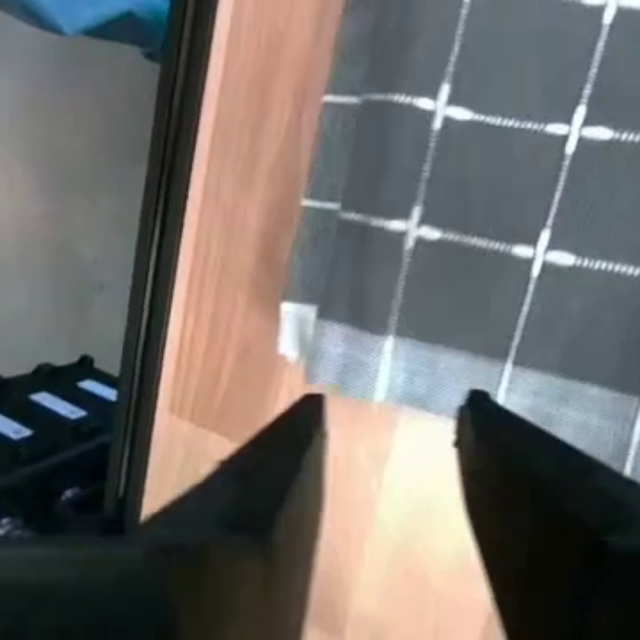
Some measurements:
**Check the distance from my fingertips to the cloth at pixel (603, 246). Reply in plain English.**
Straight-line range from the fingertips to the cloth at pixel (603, 246): 8.4 cm.

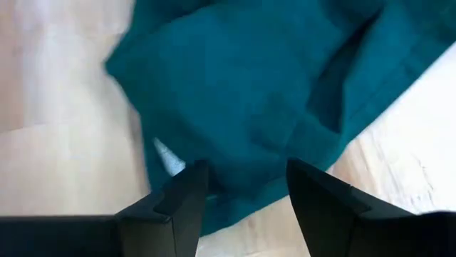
**Check the distance from my fingertips to the green cloth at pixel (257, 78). Reply in plain English.**
Straight-line range from the fingertips to the green cloth: 5.4 cm.

